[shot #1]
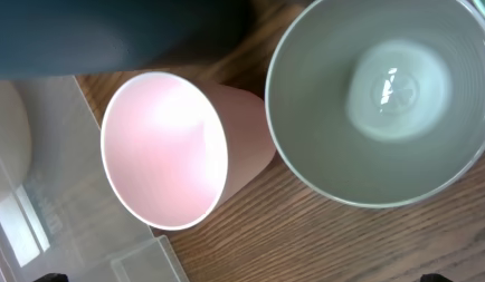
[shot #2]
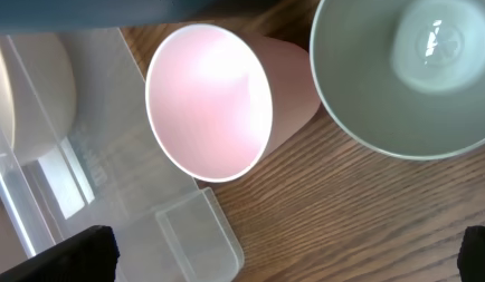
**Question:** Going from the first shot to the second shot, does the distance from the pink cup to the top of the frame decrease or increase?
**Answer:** decrease

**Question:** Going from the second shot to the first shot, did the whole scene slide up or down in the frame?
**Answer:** down

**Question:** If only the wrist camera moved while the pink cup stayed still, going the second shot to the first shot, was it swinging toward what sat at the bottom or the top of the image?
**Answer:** the top

